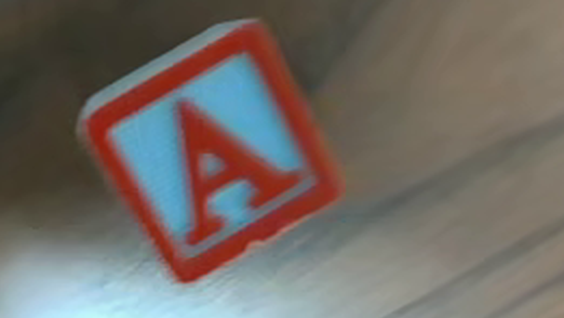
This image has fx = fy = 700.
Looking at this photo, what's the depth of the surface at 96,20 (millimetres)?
124mm.

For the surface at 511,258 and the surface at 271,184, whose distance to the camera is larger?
The surface at 511,258.

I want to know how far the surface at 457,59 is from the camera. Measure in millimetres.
142mm.

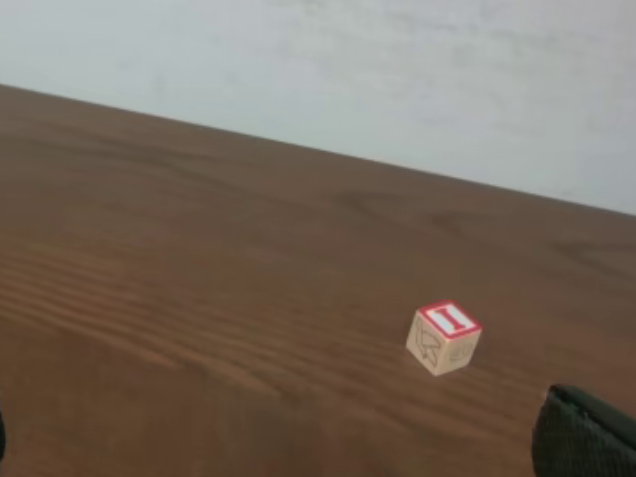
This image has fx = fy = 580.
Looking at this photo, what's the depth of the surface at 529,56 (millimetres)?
591mm.

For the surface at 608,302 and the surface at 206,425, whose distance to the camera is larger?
The surface at 608,302.

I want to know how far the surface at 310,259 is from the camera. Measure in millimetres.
453mm.

